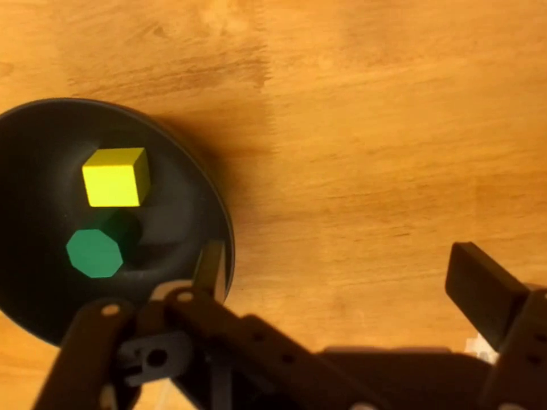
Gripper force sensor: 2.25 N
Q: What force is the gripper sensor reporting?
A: The gripper force sensor reads 2.25 N.
Q: Please identify which of the surface at (322, 376) and the surface at (516, 173) is nearest the camera. Use a full sentence.
A: Between the surface at (322, 376) and the surface at (516, 173), the one that comes first in depth is the surface at (322, 376).
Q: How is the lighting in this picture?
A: The light is warm and fairly bright, with soft shadows on the surface.
Q: camera to the green block at (94, 254) distance pls
(Unit: cm) A rough figure will do. Use a full sentence.
A: Seen from the camera, the green block at (94, 254) lies at a depth of 28 cm.
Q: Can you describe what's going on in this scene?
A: A dark round bowl holding a yellow block and a green block sits on the left side of a wooden surface. Dark gripper parts reach in from the bottom and right, and the rest of the surface is mostly bare.
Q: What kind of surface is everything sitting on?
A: It looks like a light brown wooden surface with visible grain.
